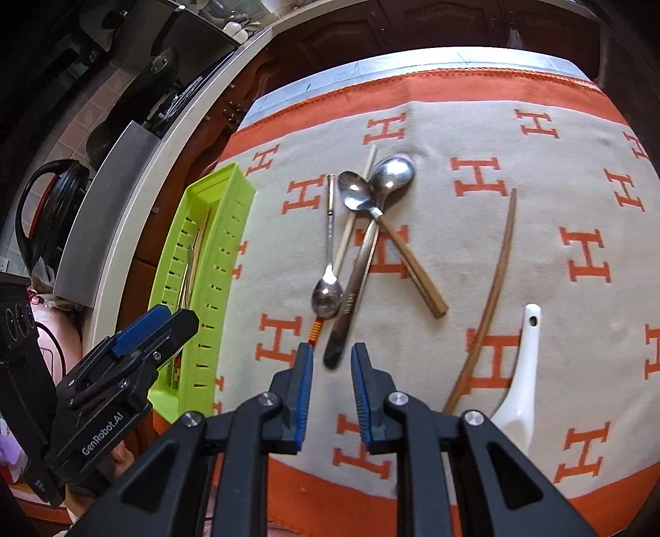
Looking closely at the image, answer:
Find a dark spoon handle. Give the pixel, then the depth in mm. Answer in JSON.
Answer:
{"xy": [342, 330], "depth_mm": 185}

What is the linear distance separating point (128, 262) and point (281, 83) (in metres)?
0.678

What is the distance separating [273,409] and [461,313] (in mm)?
135

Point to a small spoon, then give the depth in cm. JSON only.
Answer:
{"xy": [327, 293], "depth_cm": 19.6}

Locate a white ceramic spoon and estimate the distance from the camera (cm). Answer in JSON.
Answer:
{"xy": [519, 371], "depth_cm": 11.7}

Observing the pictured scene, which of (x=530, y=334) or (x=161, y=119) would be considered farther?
(x=161, y=119)

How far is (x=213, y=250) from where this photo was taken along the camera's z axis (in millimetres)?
237

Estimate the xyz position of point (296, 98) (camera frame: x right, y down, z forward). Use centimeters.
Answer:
(-6.0, -32.6, 35.0)

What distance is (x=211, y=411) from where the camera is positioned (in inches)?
8.76

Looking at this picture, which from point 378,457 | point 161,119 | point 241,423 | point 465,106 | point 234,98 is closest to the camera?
point 241,423

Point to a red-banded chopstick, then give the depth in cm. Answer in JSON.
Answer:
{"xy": [315, 330], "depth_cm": 19.5}

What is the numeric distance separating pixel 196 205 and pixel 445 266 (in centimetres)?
33.7

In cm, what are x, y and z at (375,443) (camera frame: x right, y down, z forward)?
(1.4, 4.9, 6.6)

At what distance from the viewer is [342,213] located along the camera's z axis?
22.2 centimetres

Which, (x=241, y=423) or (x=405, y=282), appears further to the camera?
(x=405, y=282)

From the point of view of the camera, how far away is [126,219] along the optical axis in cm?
29.7

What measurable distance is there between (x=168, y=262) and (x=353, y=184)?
0.257 metres

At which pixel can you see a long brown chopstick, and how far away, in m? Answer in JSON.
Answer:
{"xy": [495, 289], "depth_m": 0.145}

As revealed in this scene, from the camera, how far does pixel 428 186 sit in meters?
0.191

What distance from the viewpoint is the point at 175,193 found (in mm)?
392

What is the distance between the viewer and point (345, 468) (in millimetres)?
153

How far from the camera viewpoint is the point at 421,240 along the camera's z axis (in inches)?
7.15
